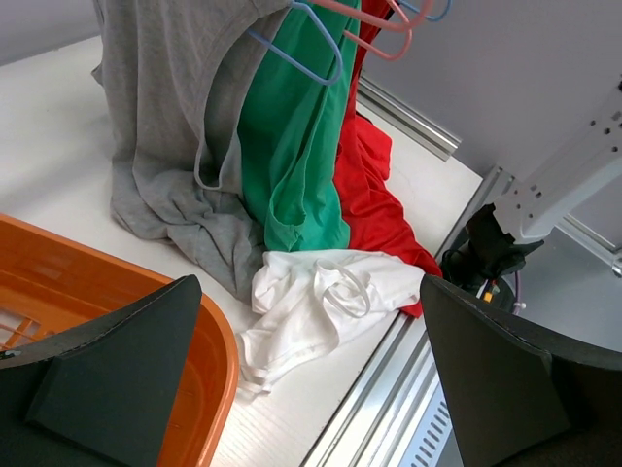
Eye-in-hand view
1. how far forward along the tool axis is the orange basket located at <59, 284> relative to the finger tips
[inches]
4.5
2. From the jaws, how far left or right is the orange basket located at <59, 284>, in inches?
left by 9.6
